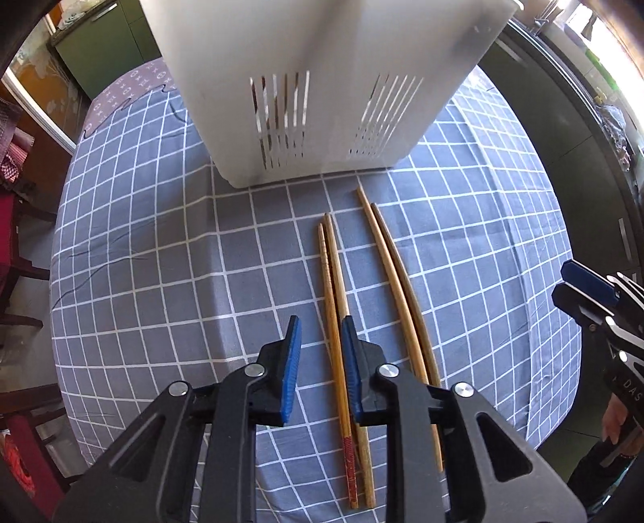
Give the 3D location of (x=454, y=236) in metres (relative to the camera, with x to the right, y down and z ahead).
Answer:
(0.107, -0.022, 0.175)

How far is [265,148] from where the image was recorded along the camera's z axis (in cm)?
12.4

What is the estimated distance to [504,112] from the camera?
0.748ft

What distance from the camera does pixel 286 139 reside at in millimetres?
121

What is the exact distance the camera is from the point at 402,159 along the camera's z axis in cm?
16.7

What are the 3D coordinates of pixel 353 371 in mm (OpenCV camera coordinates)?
(12, 38, 81)

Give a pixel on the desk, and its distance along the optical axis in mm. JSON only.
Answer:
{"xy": [160, 262], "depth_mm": 150}

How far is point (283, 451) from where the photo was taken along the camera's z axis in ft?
0.439

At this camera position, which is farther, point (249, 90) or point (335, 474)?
point (335, 474)

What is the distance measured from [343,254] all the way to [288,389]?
10.4 centimetres

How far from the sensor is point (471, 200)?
0.184 m

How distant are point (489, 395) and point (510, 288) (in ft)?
0.317

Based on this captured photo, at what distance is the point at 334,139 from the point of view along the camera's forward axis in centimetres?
12.8

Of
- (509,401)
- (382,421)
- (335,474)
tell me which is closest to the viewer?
(382,421)

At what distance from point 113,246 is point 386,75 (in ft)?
0.710

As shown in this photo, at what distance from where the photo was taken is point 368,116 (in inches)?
4.38

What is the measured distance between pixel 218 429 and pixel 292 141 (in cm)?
13.2

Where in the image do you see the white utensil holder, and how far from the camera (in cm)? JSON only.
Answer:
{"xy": [322, 81], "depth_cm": 8.2}

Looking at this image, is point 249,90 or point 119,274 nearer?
point 249,90
